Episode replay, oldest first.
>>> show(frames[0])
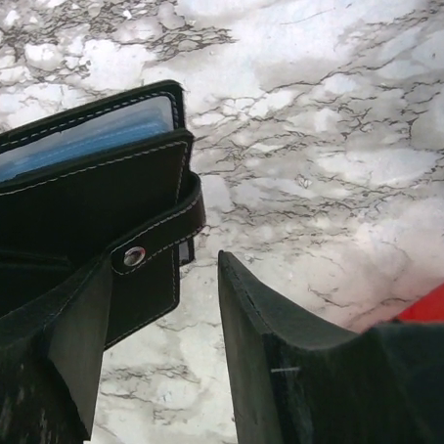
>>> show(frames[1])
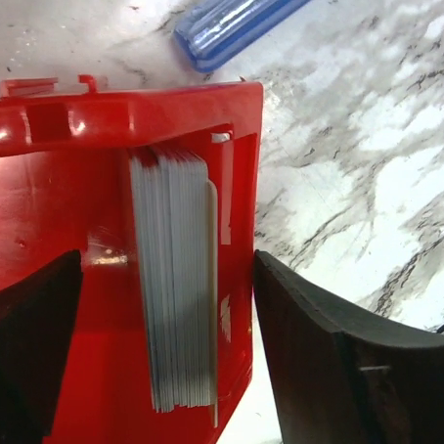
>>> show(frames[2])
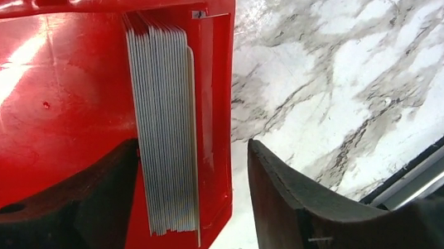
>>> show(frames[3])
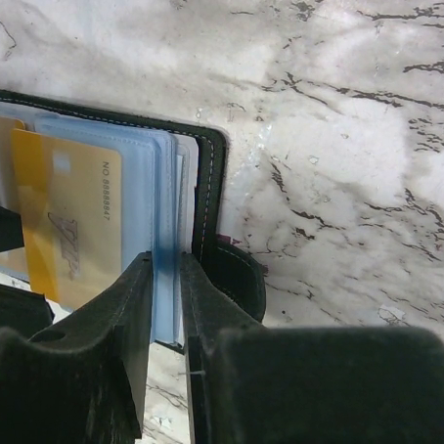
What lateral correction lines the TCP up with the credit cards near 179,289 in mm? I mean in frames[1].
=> Roughly 5 mm to the right.
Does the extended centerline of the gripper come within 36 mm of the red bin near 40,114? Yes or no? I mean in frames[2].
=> No.
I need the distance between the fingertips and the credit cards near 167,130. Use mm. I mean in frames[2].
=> My estimate: 32 mm.
